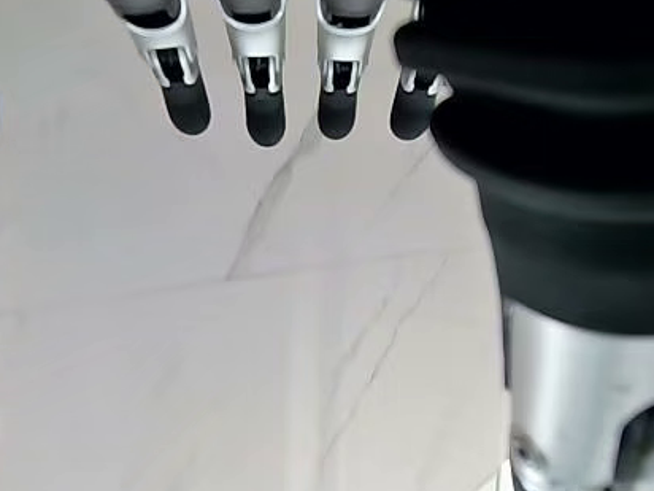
Checking: how far is the spot at <162, 127> from my camera right now? (in centimetres)
Answer:
72
Camera distance of the spot at <638, 89>? (in centimetres)
Answer:
4
The spot at <638, 89> to the spot at <245, 296>, how far? (in centimetres)
Answer:
84
